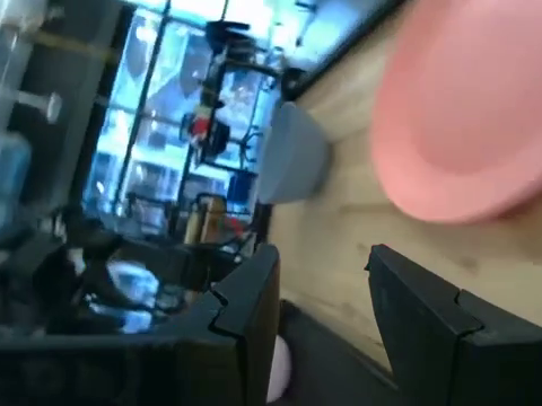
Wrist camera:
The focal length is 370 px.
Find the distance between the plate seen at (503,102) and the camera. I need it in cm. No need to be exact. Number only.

24

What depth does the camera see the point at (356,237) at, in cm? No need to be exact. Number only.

40

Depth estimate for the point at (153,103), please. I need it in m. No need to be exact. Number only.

4.06

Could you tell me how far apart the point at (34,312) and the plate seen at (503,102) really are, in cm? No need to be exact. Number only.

50

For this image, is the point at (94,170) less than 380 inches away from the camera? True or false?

True.

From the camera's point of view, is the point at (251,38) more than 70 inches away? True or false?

True.

